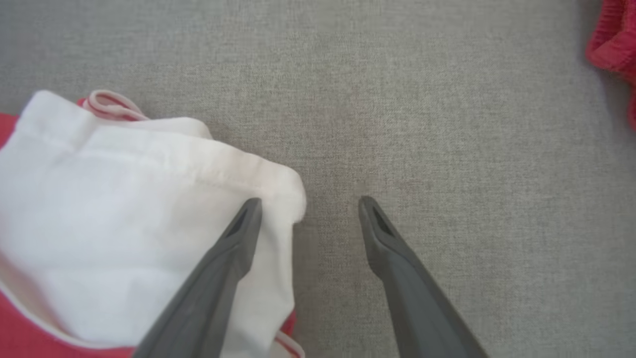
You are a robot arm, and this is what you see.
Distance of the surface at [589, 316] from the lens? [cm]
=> ~11.6cm
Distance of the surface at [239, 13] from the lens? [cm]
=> ~14.1cm
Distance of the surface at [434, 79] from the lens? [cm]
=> ~13.0cm
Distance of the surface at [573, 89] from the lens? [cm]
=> ~12.8cm
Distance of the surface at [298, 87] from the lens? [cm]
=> ~13.2cm
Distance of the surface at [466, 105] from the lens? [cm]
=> ~12.8cm
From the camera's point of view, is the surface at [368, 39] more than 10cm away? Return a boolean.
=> true
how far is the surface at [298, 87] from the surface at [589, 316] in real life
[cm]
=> ~19.3cm
